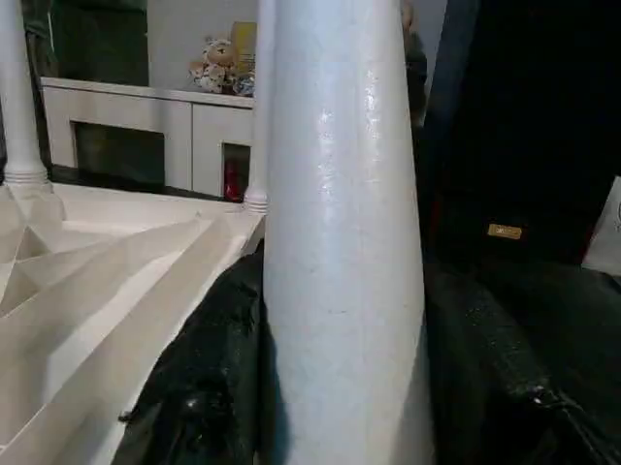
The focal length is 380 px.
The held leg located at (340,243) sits 3 in from the camera.
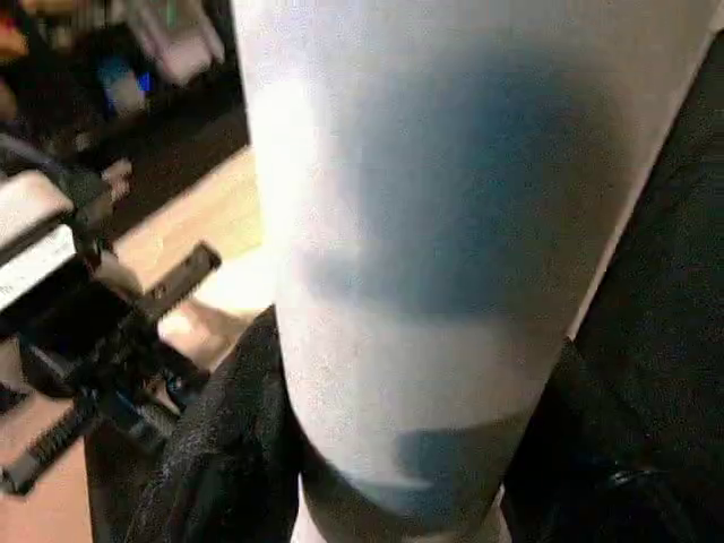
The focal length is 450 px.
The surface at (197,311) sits 13 in from the camera.
